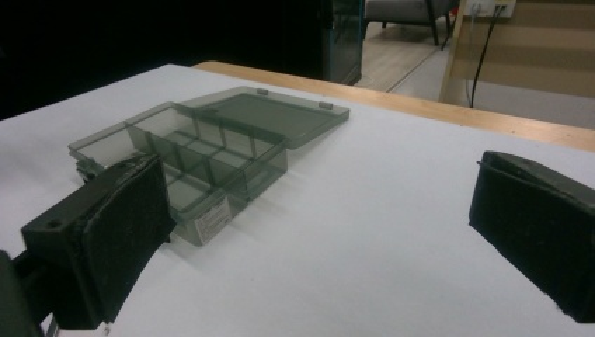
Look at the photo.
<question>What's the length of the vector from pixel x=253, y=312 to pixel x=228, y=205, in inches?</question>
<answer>approx 3.6 in</answer>
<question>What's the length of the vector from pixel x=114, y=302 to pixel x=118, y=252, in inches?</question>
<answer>approx 0.4 in</answer>
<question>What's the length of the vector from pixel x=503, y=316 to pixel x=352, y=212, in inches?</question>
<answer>approx 5.0 in</answer>
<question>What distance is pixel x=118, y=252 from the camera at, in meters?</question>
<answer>The depth is 0.066 m.</answer>
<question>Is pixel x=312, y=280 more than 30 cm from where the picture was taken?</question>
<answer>no</answer>
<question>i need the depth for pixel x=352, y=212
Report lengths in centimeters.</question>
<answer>That's 27.2 cm.</answer>
